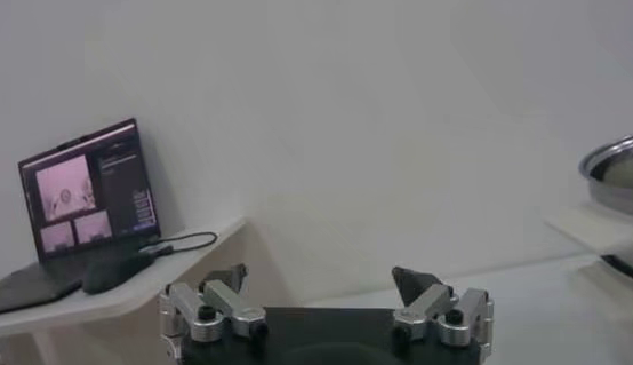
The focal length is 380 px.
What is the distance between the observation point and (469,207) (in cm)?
65.8

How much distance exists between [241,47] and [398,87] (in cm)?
30.5

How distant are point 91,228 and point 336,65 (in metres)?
0.64

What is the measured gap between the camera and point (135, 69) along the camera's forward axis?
0.77 m

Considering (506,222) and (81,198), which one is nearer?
(506,222)

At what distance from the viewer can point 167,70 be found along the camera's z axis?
757mm

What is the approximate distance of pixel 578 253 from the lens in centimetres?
61.8

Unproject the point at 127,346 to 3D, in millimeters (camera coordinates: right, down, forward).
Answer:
(-481, 415, 937)

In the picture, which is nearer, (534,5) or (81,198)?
(534,5)

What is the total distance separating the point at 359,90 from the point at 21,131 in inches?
31.94

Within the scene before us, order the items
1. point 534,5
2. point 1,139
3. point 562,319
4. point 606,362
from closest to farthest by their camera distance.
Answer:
point 606,362 → point 562,319 → point 534,5 → point 1,139

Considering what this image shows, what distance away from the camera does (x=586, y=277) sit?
34.3cm

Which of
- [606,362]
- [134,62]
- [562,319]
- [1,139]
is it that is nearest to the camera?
[606,362]

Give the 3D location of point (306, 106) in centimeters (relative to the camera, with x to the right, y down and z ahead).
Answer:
(-1.9, -14.0, 70.0)

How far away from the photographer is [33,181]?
0.86 metres

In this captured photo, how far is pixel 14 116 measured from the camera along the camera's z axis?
34.25 inches

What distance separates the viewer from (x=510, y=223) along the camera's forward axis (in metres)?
0.65

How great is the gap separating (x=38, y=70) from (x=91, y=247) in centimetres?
42.4

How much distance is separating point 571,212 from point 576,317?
24.4 centimetres

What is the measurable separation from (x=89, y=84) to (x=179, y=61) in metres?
0.23

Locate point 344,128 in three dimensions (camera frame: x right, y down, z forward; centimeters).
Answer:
(5.1, -9.8, 68.9)

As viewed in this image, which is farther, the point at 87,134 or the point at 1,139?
the point at 1,139

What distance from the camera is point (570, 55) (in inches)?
23.03
